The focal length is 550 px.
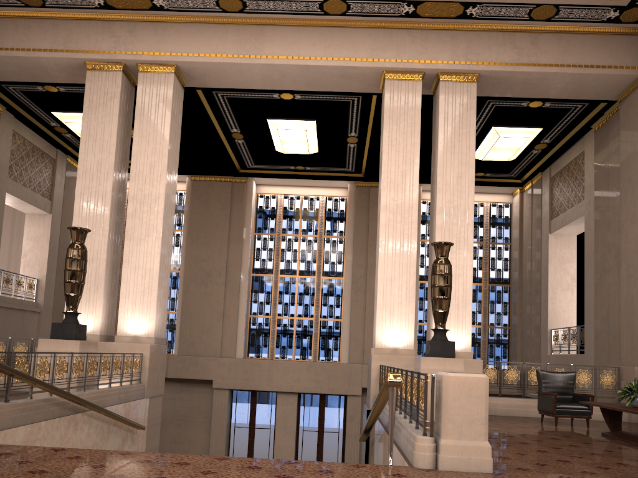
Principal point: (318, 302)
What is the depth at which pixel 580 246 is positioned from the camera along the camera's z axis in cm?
1744

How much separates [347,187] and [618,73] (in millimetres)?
8905

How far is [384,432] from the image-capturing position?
6941mm

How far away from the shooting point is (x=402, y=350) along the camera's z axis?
9.93 m

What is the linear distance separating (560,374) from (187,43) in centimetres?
899

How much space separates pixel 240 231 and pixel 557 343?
969 cm

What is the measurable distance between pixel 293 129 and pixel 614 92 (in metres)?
6.92

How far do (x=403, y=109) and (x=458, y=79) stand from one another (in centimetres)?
119

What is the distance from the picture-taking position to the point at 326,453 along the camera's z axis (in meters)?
16.5

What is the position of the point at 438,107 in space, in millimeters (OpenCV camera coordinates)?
(2272, -3698, 10455)

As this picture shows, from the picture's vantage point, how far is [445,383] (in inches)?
184

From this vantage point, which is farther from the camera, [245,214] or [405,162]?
[245,214]

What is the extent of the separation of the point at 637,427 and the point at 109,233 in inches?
384

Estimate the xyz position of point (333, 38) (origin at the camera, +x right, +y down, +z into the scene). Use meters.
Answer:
(0.28, -4.98, 10.39)

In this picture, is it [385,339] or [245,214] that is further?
[245,214]

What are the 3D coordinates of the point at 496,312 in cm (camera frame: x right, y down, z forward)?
(560, 32, 1728)

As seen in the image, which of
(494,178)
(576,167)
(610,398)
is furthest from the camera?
(494,178)

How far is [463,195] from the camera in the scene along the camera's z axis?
10.2 meters

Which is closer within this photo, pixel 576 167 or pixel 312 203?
pixel 576 167

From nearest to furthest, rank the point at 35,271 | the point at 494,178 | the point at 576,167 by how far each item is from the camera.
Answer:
the point at 576,167 < the point at 35,271 < the point at 494,178

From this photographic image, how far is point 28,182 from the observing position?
14223mm

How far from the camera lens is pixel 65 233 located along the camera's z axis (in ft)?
52.8

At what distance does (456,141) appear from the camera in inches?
405
